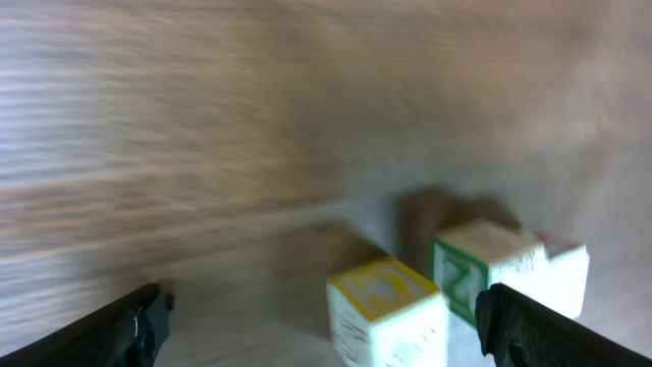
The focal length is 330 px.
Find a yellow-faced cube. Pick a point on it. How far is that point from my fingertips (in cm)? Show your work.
Where the fingertips would meet: at (324, 301), depth ≈ 9.5 cm
Yellow-faced cube: at (388, 309), depth ≈ 10.4 cm
Forward = object depth - fingertip depth = 10.4 - 9.5 = 0.9 cm
Right of the fingertips ≈ 2.0 cm
Down from the fingertips ≈ 0.6 cm
Straight-line distance = √(forward² + right² + down²) = √(0.9² + 2.0² + 0.6²) = 2.3 cm
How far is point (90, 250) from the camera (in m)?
0.089
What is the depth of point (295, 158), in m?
0.108
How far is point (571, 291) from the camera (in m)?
0.139
